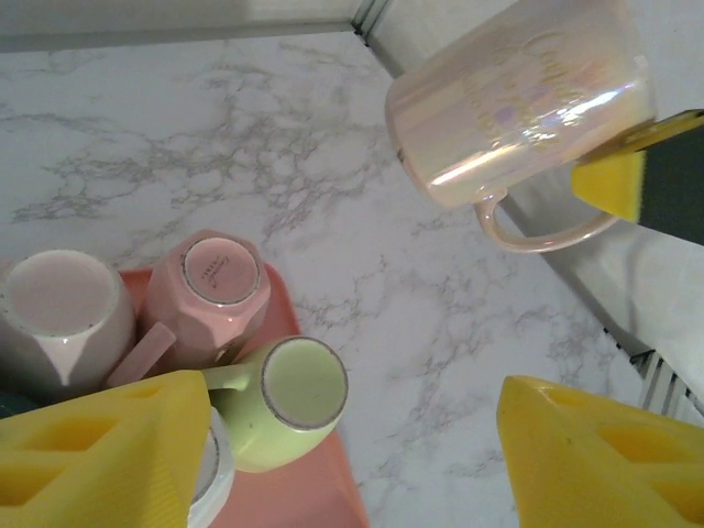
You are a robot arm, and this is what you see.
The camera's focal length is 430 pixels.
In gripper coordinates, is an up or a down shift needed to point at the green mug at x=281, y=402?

Shift down.

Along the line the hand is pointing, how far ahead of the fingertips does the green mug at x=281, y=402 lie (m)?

Approx. 0.105m.

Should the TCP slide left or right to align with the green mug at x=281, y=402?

From what I can see, left.

